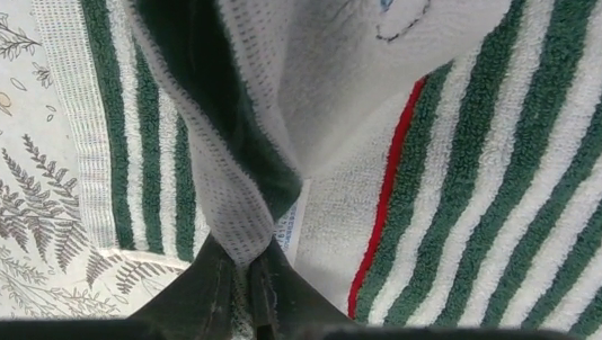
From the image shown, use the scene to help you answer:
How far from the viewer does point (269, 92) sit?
0.113 meters

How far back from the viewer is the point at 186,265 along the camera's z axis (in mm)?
231

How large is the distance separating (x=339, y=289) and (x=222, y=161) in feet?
0.410

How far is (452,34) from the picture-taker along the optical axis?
0.423 ft

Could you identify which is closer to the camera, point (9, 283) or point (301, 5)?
point (301, 5)

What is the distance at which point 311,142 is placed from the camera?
5.34 inches

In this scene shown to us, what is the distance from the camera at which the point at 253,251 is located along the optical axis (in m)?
0.115

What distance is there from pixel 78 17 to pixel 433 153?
0.144m

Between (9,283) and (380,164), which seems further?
(9,283)

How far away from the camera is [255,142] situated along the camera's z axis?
0.388 feet

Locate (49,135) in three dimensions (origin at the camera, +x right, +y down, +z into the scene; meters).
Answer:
(-0.120, -0.016, 0.220)

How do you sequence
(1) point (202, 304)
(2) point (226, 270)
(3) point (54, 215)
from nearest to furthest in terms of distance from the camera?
(1) point (202, 304) < (2) point (226, 270) < (3) point (54, 215)

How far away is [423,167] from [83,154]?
148 millimetres

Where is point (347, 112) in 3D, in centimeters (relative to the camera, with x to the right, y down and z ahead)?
(1.2, -1.5, 13.2)

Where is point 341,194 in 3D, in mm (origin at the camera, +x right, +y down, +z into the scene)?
(15, 9, 191)

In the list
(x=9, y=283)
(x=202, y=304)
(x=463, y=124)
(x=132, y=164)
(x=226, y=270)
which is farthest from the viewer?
(x=9, y=283)

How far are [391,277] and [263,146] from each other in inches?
4.58

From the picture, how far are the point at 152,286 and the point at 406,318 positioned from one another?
135 millimetres

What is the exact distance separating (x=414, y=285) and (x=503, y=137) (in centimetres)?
7.4

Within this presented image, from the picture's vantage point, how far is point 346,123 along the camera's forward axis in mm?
136

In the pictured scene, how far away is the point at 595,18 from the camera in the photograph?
0.150m

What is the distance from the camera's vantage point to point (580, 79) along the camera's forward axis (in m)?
0.159
